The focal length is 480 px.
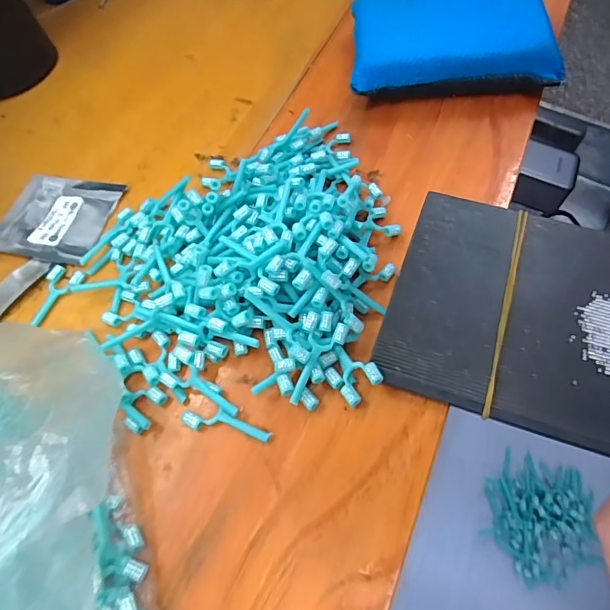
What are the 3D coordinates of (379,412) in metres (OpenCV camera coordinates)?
(0.030, 0.039, 0.191)

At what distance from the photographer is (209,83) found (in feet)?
0.969

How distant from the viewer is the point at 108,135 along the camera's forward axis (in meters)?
0.293

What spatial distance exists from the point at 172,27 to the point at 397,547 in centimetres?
33.8

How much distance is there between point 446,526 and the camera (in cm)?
38.7

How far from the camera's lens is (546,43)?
0.217 metres

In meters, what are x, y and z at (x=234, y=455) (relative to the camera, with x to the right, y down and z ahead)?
(-0.024, 0.053, 0.196)

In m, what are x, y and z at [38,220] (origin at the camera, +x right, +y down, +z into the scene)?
(-0.132, -0.046, 0.267)

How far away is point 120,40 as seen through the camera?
332 millimetres

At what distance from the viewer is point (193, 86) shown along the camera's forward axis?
0.976 ft

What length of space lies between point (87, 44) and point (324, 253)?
263mm

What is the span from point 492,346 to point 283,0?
279 millimetres

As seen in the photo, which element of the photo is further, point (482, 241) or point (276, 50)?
point (276, 50)

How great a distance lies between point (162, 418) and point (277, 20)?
0.846 ft

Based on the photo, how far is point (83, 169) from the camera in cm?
28.0

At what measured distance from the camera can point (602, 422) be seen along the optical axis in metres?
0.169

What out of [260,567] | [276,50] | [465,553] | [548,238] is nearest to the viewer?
[260,567]

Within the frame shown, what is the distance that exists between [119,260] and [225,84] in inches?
5.06

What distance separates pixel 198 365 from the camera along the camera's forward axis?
8.08 inches

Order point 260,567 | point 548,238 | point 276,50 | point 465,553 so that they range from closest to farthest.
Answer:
point 260,567, point 548,238, point 276,50, point 465,553

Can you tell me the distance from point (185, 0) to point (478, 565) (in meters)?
0.470

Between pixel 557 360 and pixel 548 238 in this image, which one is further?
pixel 548 238

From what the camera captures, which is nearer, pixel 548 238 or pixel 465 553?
pixel 548 238
